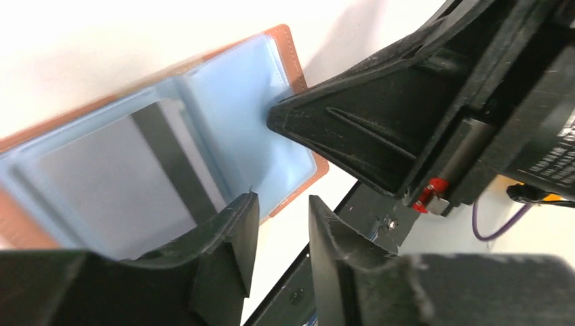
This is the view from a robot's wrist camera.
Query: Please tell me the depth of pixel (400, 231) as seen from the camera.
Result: 33.1 cm
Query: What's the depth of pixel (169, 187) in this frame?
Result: 14.2 cm
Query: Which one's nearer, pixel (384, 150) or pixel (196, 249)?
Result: pixel (196, 249)
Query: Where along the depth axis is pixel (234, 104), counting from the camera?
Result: 15.8 cm
